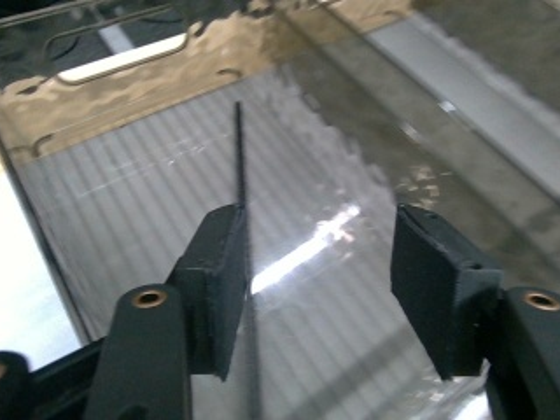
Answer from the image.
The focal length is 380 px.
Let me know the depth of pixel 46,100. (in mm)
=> 232 mm
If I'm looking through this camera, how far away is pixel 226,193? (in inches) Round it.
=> 9 in
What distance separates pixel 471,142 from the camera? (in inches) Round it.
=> 7 in
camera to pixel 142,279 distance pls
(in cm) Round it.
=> 21 cm
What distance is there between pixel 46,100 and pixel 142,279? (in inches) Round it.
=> 5 in
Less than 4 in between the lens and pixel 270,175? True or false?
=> false
